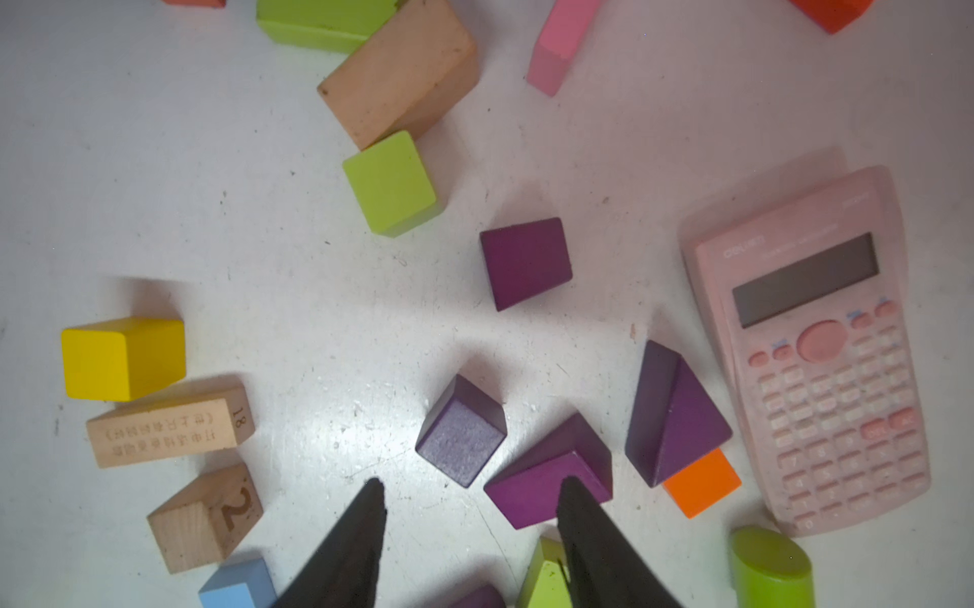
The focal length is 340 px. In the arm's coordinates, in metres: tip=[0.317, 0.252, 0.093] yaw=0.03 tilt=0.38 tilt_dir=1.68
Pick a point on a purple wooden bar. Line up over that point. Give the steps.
Purple wooden bar: at (677, 425)
Where the gripper would land: (476, 416)
Error right in the picture ≈ 0.087 m
Error up in the picture ≈ -0.003 m
Picture right, in the arm's axes = (cos(yaw), sin(yaw)) = (cos(0.03), sin(0.03)) = (1.000, 0.030)
Picture up, in the arm's axes = (-sin(yaw), cos(yaw)) = (-0.030, 1.000)
Move = error right · picture right + error up · picture up = 0.087 · (1.000, 0.030) + (-0.003) · (-0.030, 1.000) = (0.087, 0.000) m
Target = tip + move = (0.317, 0.252) + (0.087, 0.000) = (0.404, 0.252) m
Length of the move = √(0.087² + 0.000²) = 0.087 m
Lined up before moving (within 0.02 m)? 0.087 ≥ 0.02, so no
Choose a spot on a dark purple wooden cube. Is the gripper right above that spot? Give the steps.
Dark purple wooden cube: at (464, 427)
Where the gripper would land: (476, 416)
Error right in the picture ≈ -0.005 m
Error up in the picture ≈ -0.005 m
Picture right, in the arm's axes = (cos(yaw), sin(yaw)) = (cos(0.03), sin(0.03)) = (1.000, 0.030)
Picture up, in the arm's axes = (-sin(yaw), cos(yaw)) = (-0.030, 1.000)
Move = error right · picture right + error up · picture up = -0.005 · (1.000, 0.030) + (-0.005) · (-0.030, 1.000) = (-0.005, -0.005) m
Target = tip + move = (0.317, 0.252) + (-0.005, -0.005) = (0.312, 0.247) m
Length of the move = √((-0.005)² + (-0.005)²) = 0.007 m
Lined up (within 0.02 m)? 0.007 < 0.02, so yes
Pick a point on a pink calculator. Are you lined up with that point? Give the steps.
Pink calculator: at (799, 273)
Where the gripper would land: (476, 416)
Error right in the picture ≈ 0.143 m
Error up in the picture ≈ 0.059 m
Picture right, in the arm's axes = (cos(yaw), sin(yaw)) = (cos(0.03), sin(0.03)) = (1.000, 0.030)
Picture up, in the arm's axes = (-sin(yaw), cos(yaw)) = (-0.030, 1.000)
Move = error right · picture right + error up · picture up = 0.143 · (1.000, 0.030) + 0.059 · (-0.030, 1.000) = (0.141, 0.063) m
Target = tip + move = (0.317, 0.252) + (0.141, 0.063) = (0.458, 0.315) m
Length of the move = √(0.141² + 0.063²) = 0.154 m
Lined up (within 0.02 m)? 0.154 ≥ 0.02, so no
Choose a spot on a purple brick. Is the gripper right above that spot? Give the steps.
Purple brick: at (525, 250)
Where the gripper would land: (476, 416)
Error right in the picture ≈ 0.020 m
Error up in the picture ≈ 0.067 m
Picture right, in the arm's axes = (cos(yaw), sin(yaw)) = (cos(0.03), sin(0.03)) = (1.000, 0.030)
Picture up, in the arm's axes = (-sin(yaw), cos(yaw)) = (-0.030, 1.000)
Move = error right · picture right + error up · picture up = 0.020 · (1.000, 0.030) + 0.067 · (-0.030, 1.000) = (0.018, 0.068) m
Target = tip + move = (0.317, 0.252) + (0.018, 0.068) = (0.335, 0.320) m
Length of the move = √(0.018² + 0.068²) = 0.070 m
Lined up (within 0.02 m)? 0.070 ≥ 0.02, so no
